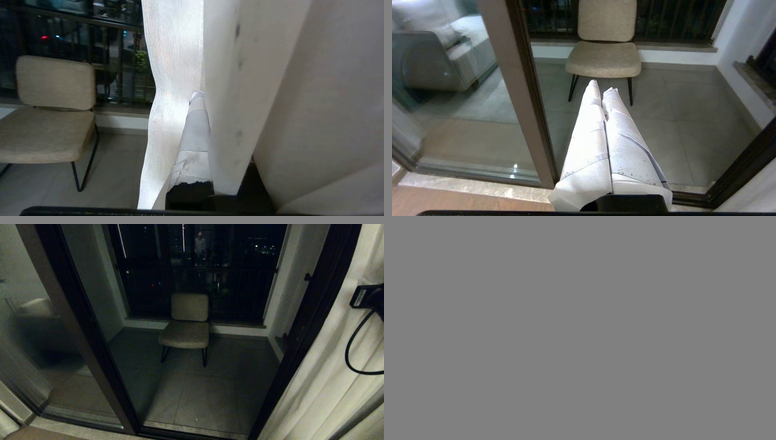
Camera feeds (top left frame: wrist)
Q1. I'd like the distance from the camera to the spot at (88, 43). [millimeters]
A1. 1512 millimeters

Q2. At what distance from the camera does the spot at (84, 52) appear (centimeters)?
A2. 153.4 centimeters

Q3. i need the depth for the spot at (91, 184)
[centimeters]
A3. 144.7 centimeters

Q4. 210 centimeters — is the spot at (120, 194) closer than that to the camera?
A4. yes

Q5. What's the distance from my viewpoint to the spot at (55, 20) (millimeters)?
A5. 1373 millimeters

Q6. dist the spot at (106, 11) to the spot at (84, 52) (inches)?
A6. 14.4 inches

